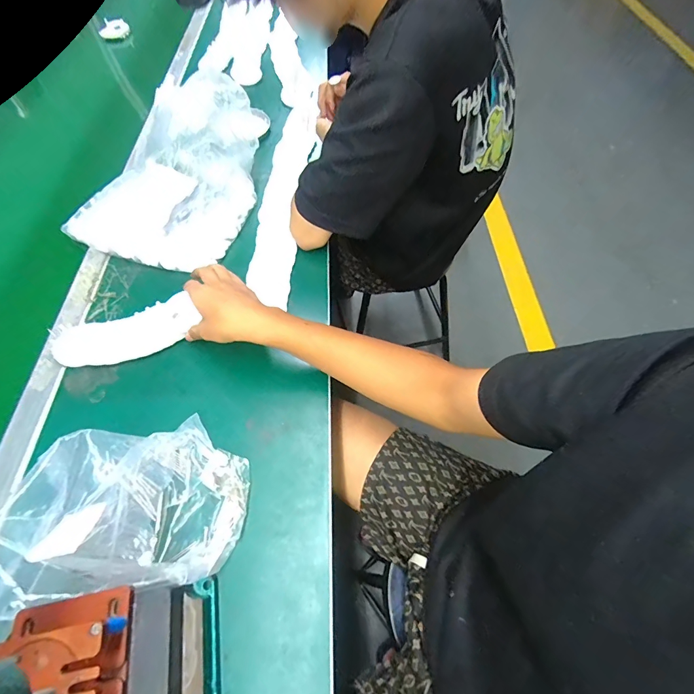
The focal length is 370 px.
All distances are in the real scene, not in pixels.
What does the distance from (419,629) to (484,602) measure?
16.8 centimetres

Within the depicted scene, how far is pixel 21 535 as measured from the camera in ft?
1.089

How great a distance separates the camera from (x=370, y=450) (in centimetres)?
59.5

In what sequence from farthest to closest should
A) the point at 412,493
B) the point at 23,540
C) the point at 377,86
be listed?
the point at 412,493 → the point at 377,86 → the point at 23,540

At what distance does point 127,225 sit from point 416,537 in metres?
0.645

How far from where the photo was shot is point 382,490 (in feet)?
1.863

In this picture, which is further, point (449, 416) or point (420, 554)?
point (420, 554)

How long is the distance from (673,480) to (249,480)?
0.359m

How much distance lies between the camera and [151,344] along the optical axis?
0.498m

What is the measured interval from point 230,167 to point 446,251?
0.446 m

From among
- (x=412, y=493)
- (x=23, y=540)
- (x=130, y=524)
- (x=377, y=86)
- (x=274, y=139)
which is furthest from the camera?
(x=274, y=139)

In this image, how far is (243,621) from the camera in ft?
1.160

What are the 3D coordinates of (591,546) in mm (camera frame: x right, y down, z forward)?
(161, 131, 246)

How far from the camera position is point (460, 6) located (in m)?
0.436

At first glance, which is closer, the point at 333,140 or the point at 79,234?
the point at 333,140

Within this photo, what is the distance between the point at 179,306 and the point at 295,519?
0.316 m

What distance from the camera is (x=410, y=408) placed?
1.392 feet

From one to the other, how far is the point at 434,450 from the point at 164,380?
413 mm

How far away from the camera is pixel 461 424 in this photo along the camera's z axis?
15.67 inches

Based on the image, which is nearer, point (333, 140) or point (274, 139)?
point (333, 140)

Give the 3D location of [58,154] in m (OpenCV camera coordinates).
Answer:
(-0.716, -0.479, 0.927)

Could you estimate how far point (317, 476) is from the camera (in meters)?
0.413

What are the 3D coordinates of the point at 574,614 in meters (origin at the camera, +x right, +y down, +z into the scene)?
(0.151, 0.177, 0.247)
